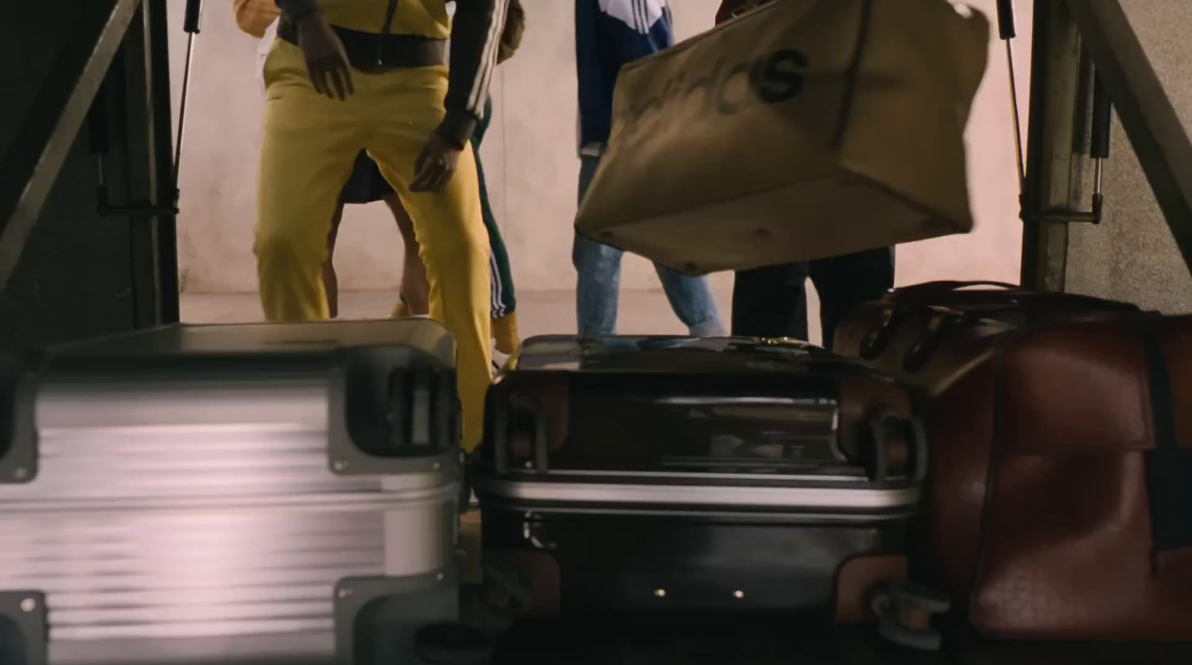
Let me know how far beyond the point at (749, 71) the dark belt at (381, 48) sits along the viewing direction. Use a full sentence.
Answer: The difference in camera distance, the dark belt at (381, 48) minus the point at (749, 71), is 0.42 m.
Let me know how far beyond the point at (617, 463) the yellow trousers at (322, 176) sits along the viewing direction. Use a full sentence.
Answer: The difference in camera distance, the yellow trousers at (322, 176) minus the point at (617, 463), is 0.59 m.
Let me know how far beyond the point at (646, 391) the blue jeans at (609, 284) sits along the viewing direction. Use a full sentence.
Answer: The difference in camera distance, the blue jeans at (609, 284) minus the point at (646, 391), is 1.50 m.
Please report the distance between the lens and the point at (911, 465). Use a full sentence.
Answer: Relative to the camera, the point at (911, 465) sits at a depth of 1.76 m.
